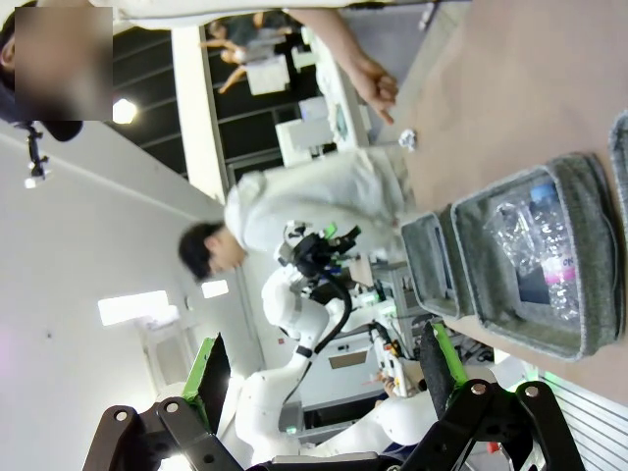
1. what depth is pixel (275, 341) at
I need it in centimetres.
580.6 cm
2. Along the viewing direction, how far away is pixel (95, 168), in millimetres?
2306 mm
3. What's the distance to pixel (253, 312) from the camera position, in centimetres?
576.6 cm
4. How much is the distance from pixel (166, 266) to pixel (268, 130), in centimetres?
346.7 cm
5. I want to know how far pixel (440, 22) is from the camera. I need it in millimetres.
2003 mm
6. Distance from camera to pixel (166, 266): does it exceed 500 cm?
no
